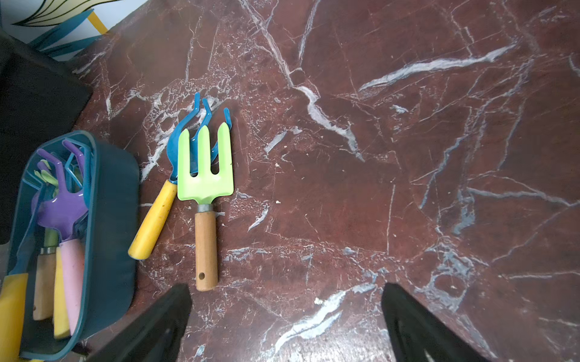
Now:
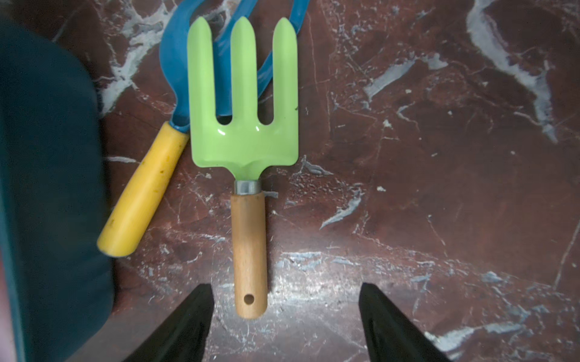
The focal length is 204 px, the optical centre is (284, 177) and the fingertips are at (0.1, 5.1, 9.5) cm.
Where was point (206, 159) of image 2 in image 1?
[185, 196]
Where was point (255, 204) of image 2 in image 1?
[207, 217]
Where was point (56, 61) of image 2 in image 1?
[122, 158]
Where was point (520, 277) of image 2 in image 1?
[365, 248]
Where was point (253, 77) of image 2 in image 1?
[208, 151]
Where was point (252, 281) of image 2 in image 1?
[203, 264]
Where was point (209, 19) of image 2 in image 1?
[190, 128]
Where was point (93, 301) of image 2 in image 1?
[120, 287]
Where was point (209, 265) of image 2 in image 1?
[188, 265]
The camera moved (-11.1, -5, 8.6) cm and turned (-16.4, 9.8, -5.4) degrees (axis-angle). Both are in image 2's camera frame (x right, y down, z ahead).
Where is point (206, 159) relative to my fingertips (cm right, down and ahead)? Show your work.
Match in image 1: (185, 196)
Lens distortion: small
With the camera's turn undone = (185, 196) rotated by (16.4, -9.8, 5.4) degrees = (136, 123)
Shift in x = 136 - 206 = -70 px
Pixels from centre = 136 - 284 = -148 px
Depth = (focal length * move right - pixels from centre * move ahead) / shift = (204 * (-11.1) - (-148) * 8.6) / (-70) = (-2264.4 - (-1272.8)) / (-70) = -991.6 / (-70) = 14.2 cm
Right of the camera = (x - centre x) * depth / focal length = (206 - 284) * 14.2 / 204 = -5.4 cm
Down from the camera = (y - centre y) * depth / focal length = (159 - 177) * 14.2 / 204 = -1.3 cm
Offset = (right, down, depth) - fingertips = (-5.4, -1.3, 14.2) - (0.1, 5.1, 9.5) = (-5.5, -6.4, 4.7) cm
Between the fingers? no
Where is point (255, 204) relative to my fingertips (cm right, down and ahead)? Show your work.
Match in image 1: (207, 217)
Lens distortion: small
With the camera's turn undone = (207, 217) rotated by (16.4, -9.8, 5.4) degrees = (164, 149)
Shift in x = 164 - 255 = -91 px
Pixels from centre = 164 - 284 = -120 px
Depth = (focal length * move right - pixels from centre * move ahead) / shift = (204 * (-11.1) - (-120) * 8.6) / (-91) = (-2264.4 - (-1032)) / (-91) = -1232.4 / (-91) = 13.5 cm
Right of the camera = (x - centre x) * depth / focal length = (255 - 284) * 13.5 / 204 = -1.9 cm
Down from the camera = (y - centre y) * depth / focal length = (204 - 177) * 13.5 / 204 = 1.8 cm
Offset = (right, down, depth) - fingertips = (-1.9, 1.8, 13.5) - (0.1, 5.1, 9.5) = (-2.0, -3.3, 4.0) cm
Between the fingers? no
